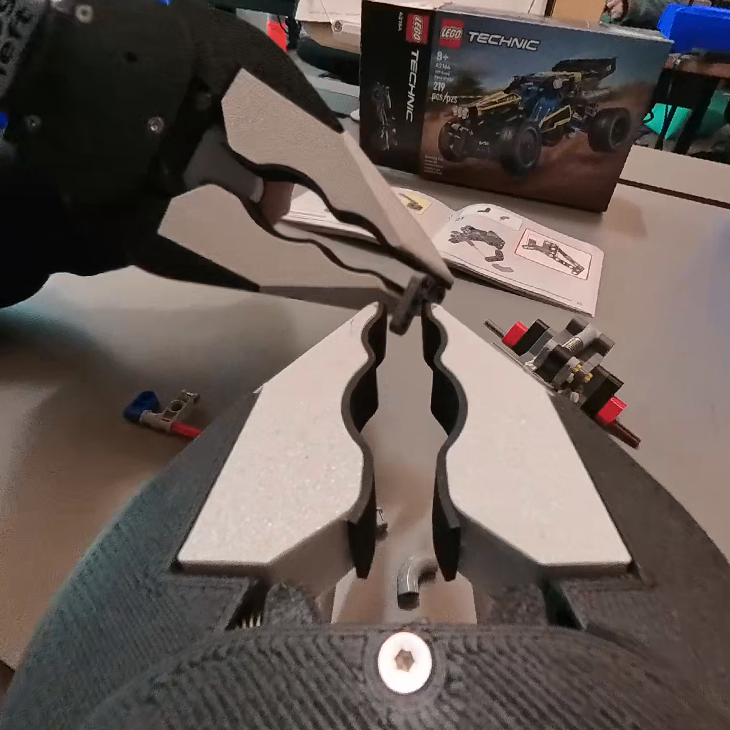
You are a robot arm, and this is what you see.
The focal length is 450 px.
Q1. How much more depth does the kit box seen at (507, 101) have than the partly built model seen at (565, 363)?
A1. 18.5 centimetres

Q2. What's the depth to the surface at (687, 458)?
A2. 21.5 centimetres

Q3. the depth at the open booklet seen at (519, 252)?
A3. 34.3 centimetres

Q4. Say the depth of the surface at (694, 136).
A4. 156.6 centimetres

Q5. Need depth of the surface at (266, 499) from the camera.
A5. 7.5 centimetres

